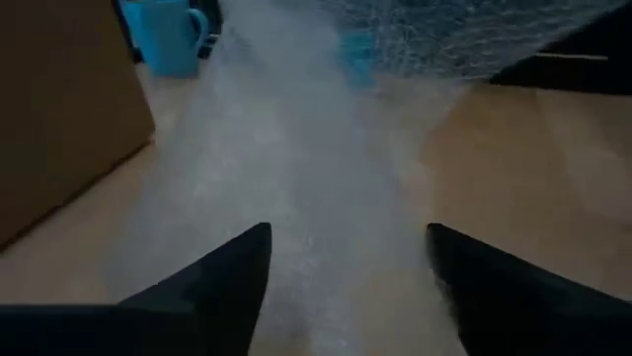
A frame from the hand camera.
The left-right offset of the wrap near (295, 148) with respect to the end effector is 3.1 cm to the left.
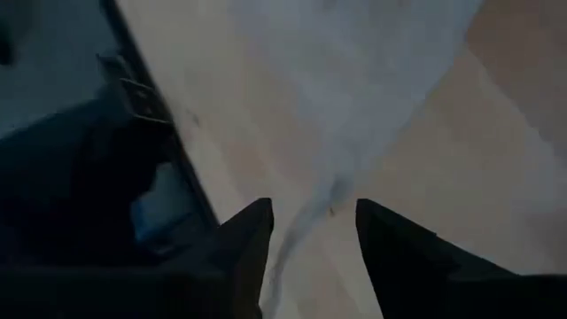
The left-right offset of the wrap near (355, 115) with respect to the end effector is 4.5 cm to the right.
